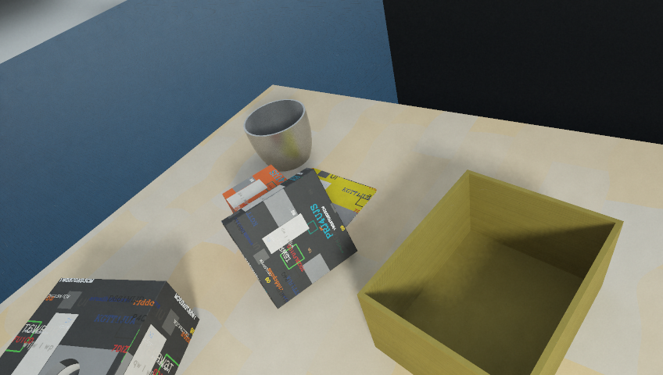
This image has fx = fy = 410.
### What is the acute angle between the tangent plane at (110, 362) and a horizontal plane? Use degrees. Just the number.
0

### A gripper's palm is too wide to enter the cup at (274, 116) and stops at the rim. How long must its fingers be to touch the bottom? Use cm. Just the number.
5.1

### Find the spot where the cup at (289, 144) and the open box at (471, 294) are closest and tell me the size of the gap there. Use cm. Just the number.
18.6

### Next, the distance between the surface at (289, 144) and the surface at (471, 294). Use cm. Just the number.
22.8

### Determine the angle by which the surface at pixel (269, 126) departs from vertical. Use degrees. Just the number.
7

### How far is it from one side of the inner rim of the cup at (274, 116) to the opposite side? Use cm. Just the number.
6.5

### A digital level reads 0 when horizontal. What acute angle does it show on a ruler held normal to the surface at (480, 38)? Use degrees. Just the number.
0

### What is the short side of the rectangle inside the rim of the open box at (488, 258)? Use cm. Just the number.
9.1

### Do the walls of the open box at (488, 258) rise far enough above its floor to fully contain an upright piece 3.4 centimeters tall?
Yes

